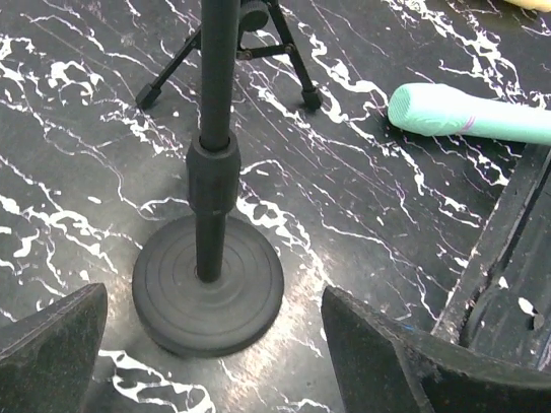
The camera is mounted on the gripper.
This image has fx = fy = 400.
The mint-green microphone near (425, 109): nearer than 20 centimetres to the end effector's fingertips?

nope

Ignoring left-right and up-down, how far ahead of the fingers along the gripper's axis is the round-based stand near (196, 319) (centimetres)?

5.6 centimetres

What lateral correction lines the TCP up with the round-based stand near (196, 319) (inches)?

0.5 inches left

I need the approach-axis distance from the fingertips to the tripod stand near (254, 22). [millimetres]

218 millimetres

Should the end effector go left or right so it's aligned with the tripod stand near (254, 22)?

right

